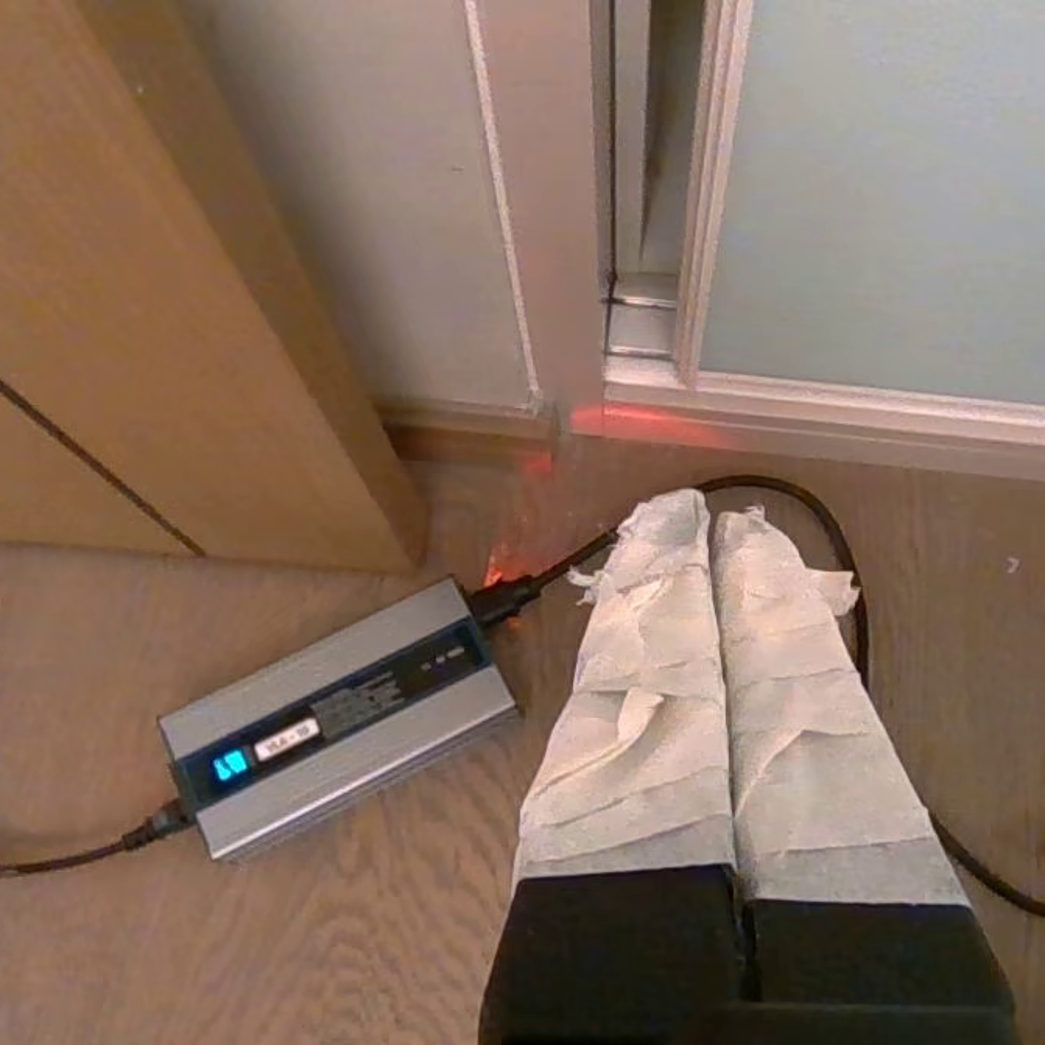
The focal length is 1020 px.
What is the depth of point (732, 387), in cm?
72.5
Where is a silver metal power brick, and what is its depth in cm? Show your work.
Position in the image: (327, 726)
Opposite edges: (182, 797), (487, 648)
Span in pixels = √((487 − 182)² + (797 − 648)²) = 339 px
Physical span ≈ 20.9 cm
Distance = focal length × physical span ÷ span in pixels = 1020 × 20.9 ÷ 339 = 62.9 cm
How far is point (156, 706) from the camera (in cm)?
69.1
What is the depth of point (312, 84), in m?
0.448
